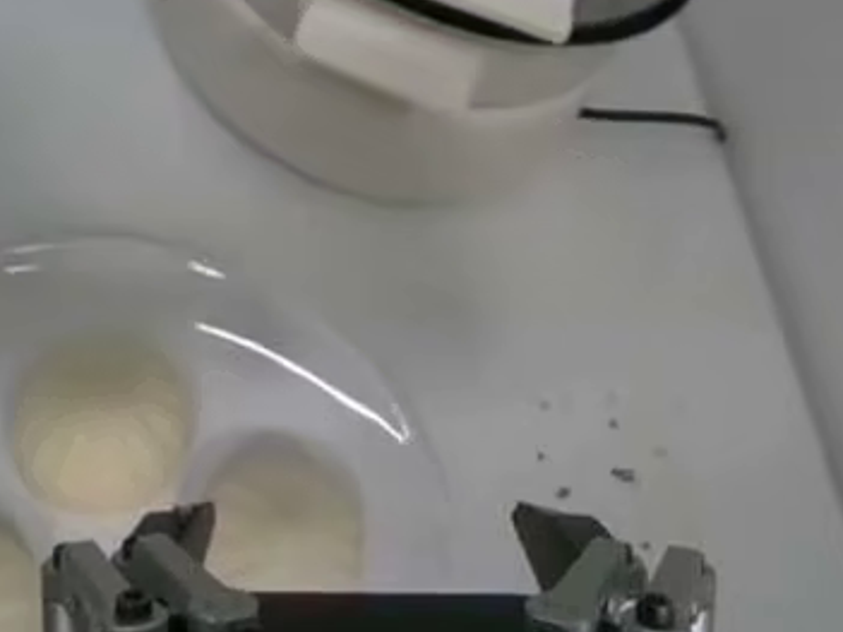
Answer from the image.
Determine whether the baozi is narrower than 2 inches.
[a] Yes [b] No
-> b
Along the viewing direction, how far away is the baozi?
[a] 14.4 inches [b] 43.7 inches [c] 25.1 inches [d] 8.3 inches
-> a
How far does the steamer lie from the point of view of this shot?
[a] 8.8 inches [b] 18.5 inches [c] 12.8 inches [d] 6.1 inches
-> c
